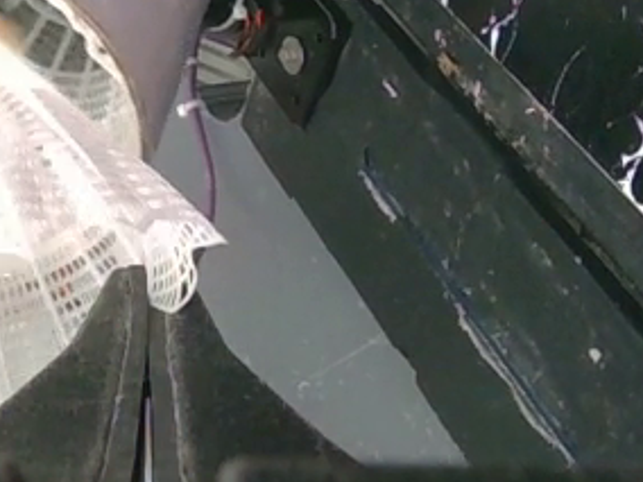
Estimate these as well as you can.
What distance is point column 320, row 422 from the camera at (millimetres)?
Close to 561 millimetres.
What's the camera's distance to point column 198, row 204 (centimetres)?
About 63.1 centimetres from the camera.
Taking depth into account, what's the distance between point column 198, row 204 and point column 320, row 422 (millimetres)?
I'd say 162 millimetres.
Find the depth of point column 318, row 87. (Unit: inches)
19.7 inches or so.
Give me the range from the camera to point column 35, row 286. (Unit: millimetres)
128 millimetres.
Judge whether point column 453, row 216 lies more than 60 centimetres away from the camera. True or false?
false
